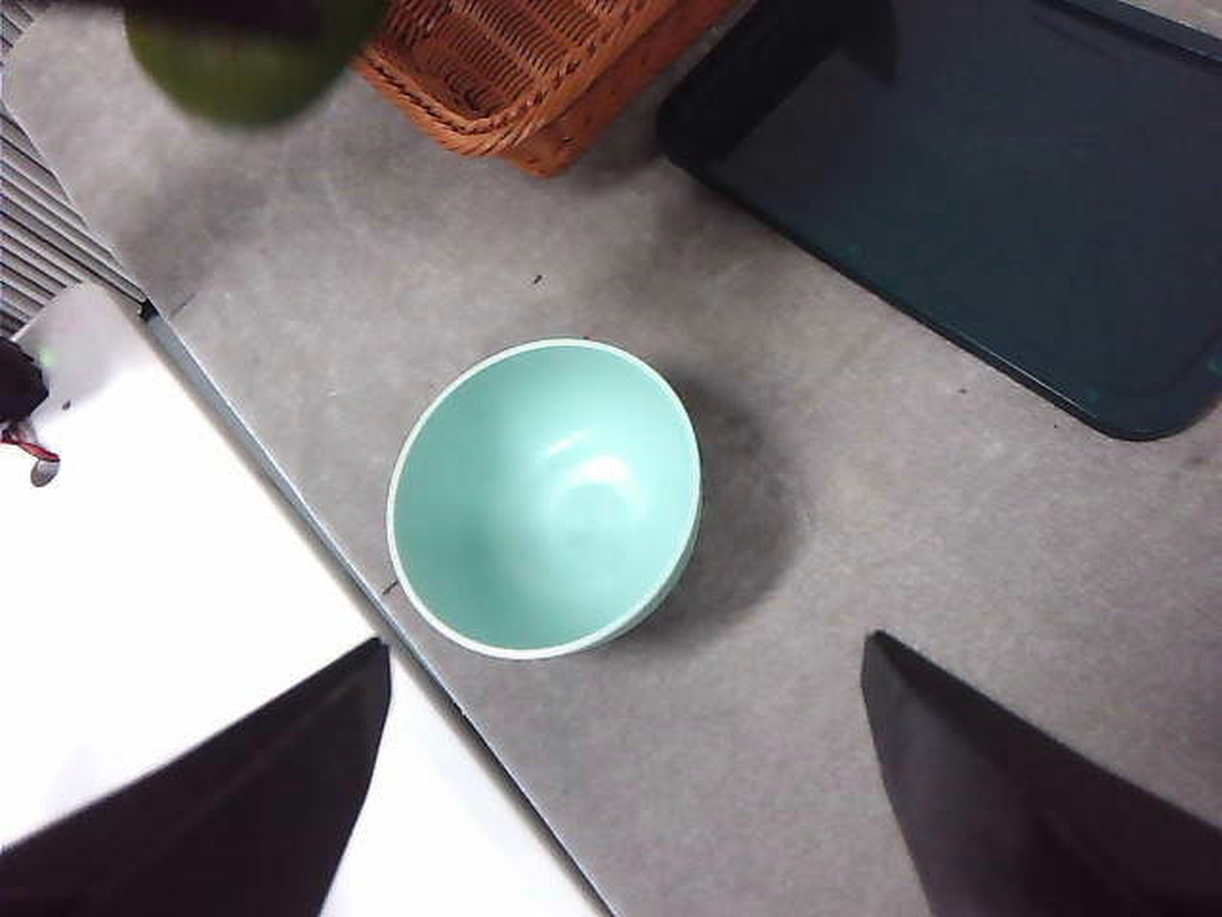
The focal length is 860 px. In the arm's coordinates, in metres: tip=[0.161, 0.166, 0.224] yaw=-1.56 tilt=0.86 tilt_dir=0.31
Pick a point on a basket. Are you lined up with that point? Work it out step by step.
Basket: at (489, 48)
Going straight down, the gripper lands at: (815, 783)
Error right in the image ≈ -0.137 m
Error up in the image ≈ 0.374 m
Image right, in the arm's axes = (cos(yaw), sin(yaw)) = (cos(-1.56), sin(-1.56)) = (0.011, -1.000)
Image up, in the arm's axes = (-sin(yaw), cos(yaw)) = (1.000, 0.011)
Move = error right * image right + error up * image up = -0.137 * (0.011, -1.000) + 0.374 * (1.000, 0.011) = (0.372, 0.141) m
Goal = tip + move = (0.161, 0.166) + (0.372, 0.141) = (0.533, 0.307) m
Distance to move = sqrt(0.372^2 + 0.141^2) = 0.398 m
Lined up (within 0.02 m)? 0.398 >= 0.02, so no
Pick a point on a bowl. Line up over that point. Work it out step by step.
Bowl: at (545, 501)
Going straight down, the gripper lands at: (815, 783)
Error right in the image ≈ -0.101 m
Error up in the image ≈ 0.112 m
Image right, in the arm's axes = (cos(yaw), sin(yaw)) = (cos(-1.56), sin(-1.56)) = (0.011, -1.000)
Image up, in the arm's axes = (-sin(yaw), cos(yaw)) = (1.000, 0.011)
Move = error right * image right + error up * image up = -0.101 * (0.011, -1.000) + 0.112 * (1.000, 0.011) = (0.111, 0.102) m
Goal = tip + move = (0.161, 0.166) + (0.111, 0.102) = (0.272, 0.268) m
Distance to move = sqrt(0.111^2 + 0.102^2) = 0.151 m
Lined up before moving (within 0.02 m)? 0.151 >= 0.02, so no
